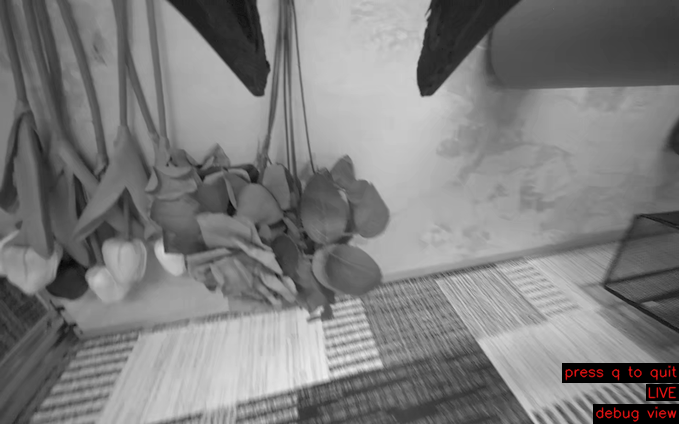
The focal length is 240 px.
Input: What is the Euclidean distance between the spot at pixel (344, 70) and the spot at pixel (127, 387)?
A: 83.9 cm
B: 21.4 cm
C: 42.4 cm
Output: C
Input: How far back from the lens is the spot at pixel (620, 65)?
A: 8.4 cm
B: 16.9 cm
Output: B
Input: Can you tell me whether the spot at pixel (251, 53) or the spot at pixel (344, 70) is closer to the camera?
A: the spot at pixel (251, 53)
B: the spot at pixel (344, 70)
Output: A
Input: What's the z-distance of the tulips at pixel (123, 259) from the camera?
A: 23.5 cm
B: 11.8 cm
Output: A
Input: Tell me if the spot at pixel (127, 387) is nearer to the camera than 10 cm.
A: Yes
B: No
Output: B
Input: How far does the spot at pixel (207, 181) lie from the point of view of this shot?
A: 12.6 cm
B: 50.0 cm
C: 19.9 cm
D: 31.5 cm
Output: C
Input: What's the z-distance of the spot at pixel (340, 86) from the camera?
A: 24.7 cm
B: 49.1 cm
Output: A
